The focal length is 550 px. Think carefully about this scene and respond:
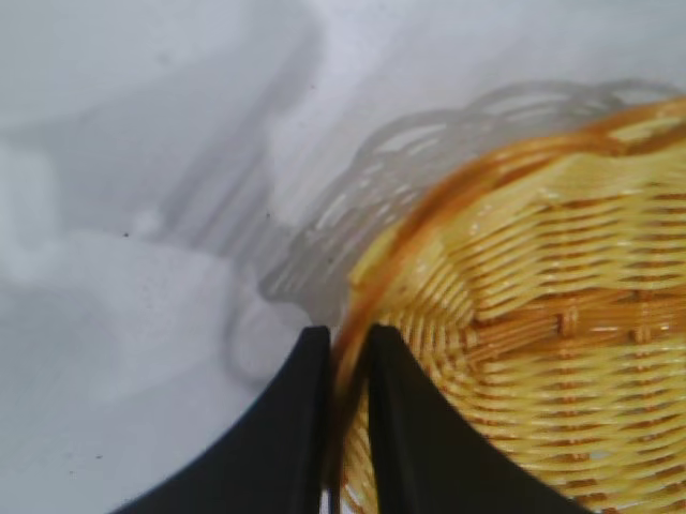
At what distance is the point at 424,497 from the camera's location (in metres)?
0.071

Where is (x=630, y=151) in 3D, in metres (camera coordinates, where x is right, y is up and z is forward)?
(0.064, 0.021, 0.128)

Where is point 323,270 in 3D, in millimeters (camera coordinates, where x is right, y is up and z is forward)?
(-7, -7, 146)

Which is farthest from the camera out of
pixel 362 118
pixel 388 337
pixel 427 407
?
pixel 362 118

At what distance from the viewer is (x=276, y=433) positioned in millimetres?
79

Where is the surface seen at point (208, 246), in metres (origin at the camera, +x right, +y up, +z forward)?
(-0.036, -0.001, 0.143)

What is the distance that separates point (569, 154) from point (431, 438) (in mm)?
75

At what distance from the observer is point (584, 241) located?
137 millimetres

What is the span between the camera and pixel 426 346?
5.35 inches

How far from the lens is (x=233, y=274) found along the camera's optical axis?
5.71 inches

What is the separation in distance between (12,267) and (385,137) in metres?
0.097

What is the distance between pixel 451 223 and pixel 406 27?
0.048m

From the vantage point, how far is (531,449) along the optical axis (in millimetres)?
149

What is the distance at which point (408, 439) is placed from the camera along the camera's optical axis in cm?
8.4

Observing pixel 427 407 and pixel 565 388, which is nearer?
pixel 427 407

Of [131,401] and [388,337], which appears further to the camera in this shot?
[131,401]

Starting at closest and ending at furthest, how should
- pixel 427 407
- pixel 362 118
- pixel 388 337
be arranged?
pixel 427 407 < pixel 388 337 < pixel 362 118

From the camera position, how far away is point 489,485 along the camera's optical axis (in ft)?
0.220

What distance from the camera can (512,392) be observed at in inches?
5.73

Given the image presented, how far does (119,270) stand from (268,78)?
0.061 metres

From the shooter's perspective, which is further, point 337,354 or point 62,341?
point 62,341

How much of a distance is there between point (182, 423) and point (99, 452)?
0.93 inches

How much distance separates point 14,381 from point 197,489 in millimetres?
108
